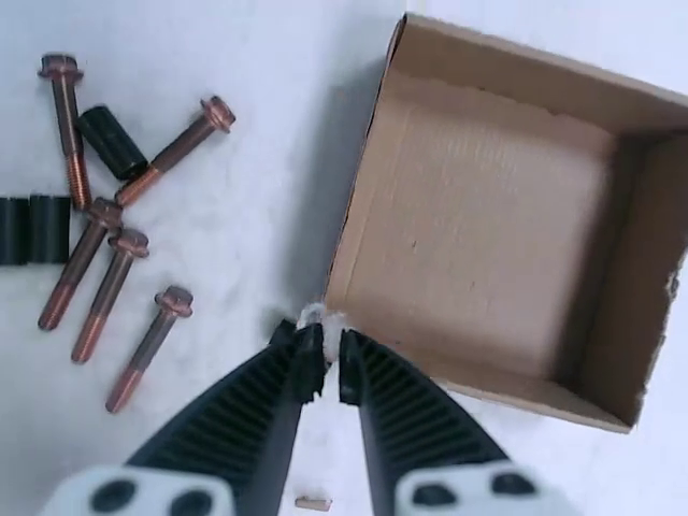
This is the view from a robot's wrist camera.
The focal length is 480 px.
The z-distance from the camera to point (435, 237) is 25.8 cm.
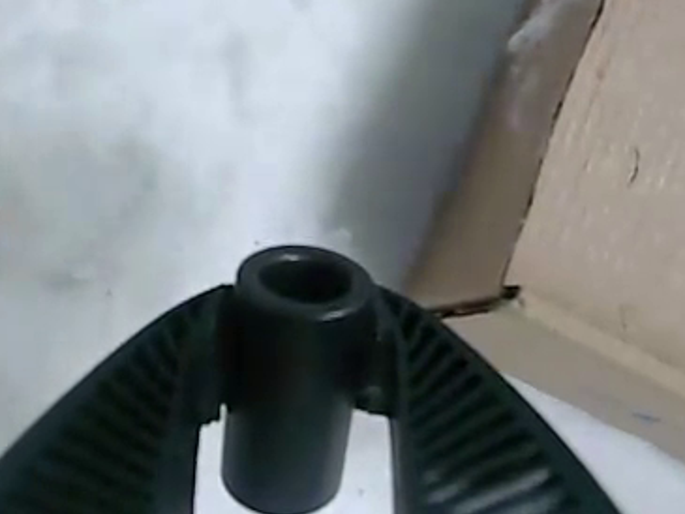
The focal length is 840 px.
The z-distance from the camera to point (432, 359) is 11.5 cm.
